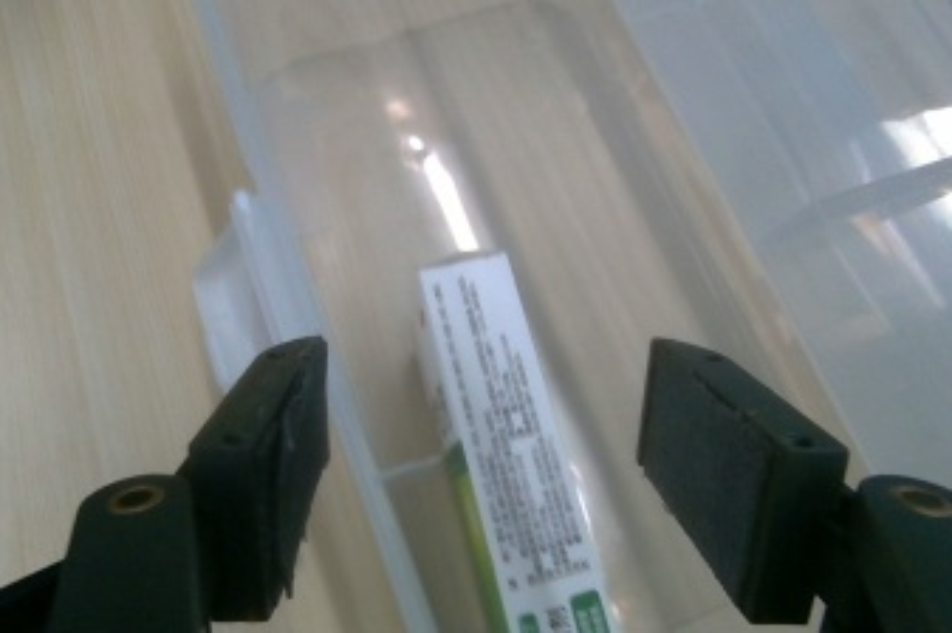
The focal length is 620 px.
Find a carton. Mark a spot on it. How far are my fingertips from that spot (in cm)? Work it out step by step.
Where the fingertips would meet: pixel (476, 374), depth: about 11.2 cm
Carton: pixel (495, 467), depth: about 16.2 cm
Forward = object depth - fingertip depth = 16.2 - 11.2 = 5.0 cm
Right of the fingertips: about 0.9 cm
Down from the fingertips: about 2.8 cm
Distance = sqrt(forward^2 + right^2 + down^2) = sqrt(5.0^2 + 0.9^2 + 2.8^2) = 5.8 cm
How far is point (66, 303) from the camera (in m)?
0.269
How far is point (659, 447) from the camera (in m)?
0.098
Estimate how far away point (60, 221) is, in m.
0.279
